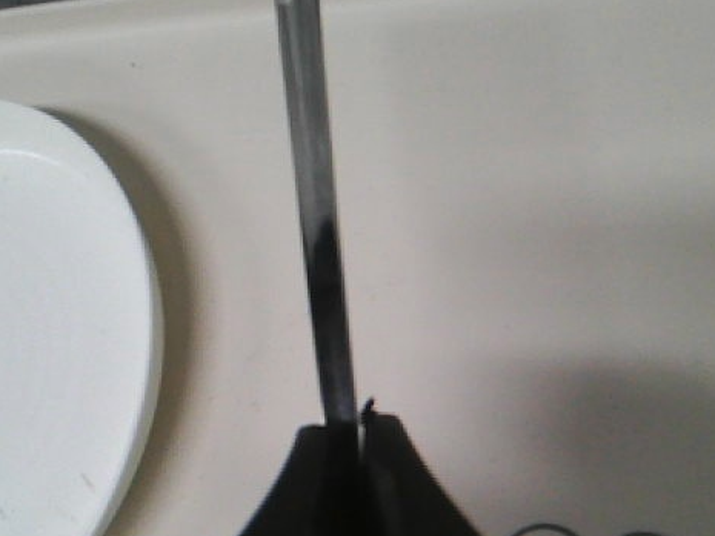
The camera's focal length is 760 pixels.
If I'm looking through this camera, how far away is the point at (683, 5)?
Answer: About 210 mm
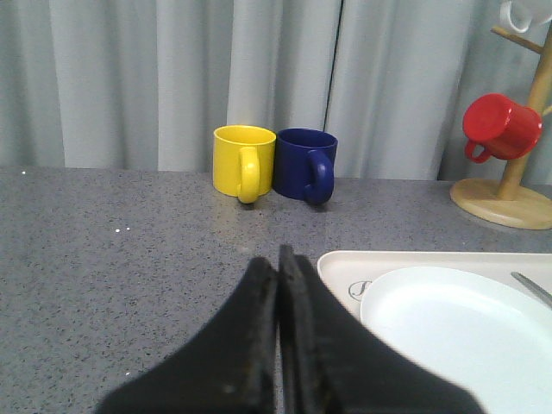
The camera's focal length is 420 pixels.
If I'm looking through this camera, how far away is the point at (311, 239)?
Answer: About 510 mm
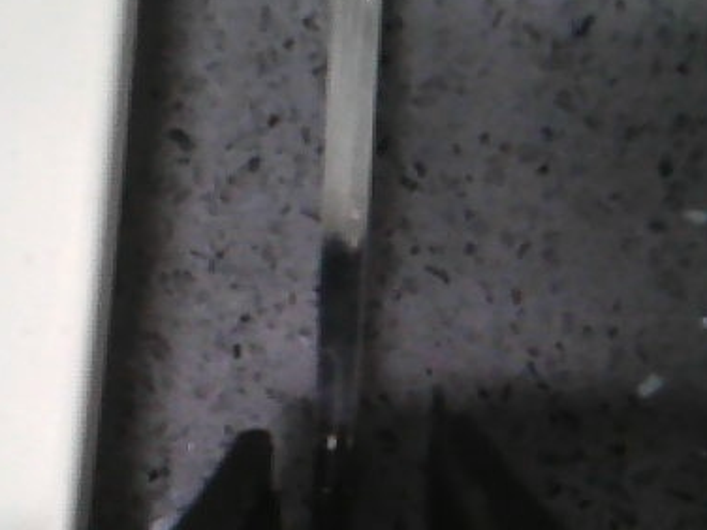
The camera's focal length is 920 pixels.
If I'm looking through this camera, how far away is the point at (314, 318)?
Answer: About 133 mm
